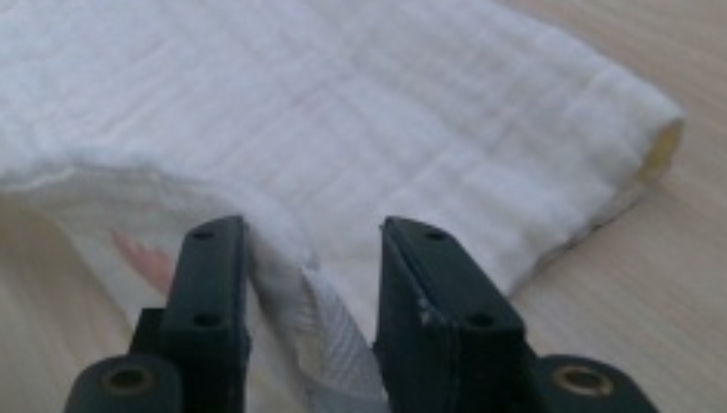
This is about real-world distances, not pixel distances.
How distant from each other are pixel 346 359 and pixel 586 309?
6.4cm

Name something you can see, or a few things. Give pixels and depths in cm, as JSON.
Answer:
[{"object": "cloth", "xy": [220, 32], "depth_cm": 18.4}]

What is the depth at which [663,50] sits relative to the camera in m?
0.184

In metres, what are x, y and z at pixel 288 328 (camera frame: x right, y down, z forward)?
(-0.013, 0.021, 0.116)

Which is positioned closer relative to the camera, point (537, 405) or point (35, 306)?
point (537, 405)

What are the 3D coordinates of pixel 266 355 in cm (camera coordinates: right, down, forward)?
(-1.8, 2.7, 11.8)

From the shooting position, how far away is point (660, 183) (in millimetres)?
163

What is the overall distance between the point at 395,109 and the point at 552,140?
3.7 cm

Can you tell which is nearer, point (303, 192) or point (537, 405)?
point (537, 405)

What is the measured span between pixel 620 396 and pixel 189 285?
49 millimetres

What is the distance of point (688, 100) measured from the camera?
17.5cm

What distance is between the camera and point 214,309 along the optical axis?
2.97 inches

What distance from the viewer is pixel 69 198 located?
0.462 ft

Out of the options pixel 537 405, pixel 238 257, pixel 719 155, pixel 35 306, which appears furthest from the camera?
pixel 719 155

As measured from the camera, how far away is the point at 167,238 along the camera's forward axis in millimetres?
136

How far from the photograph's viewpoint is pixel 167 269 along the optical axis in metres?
0.136

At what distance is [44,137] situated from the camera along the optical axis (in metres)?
0.164

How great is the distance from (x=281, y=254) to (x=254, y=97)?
0.071 m
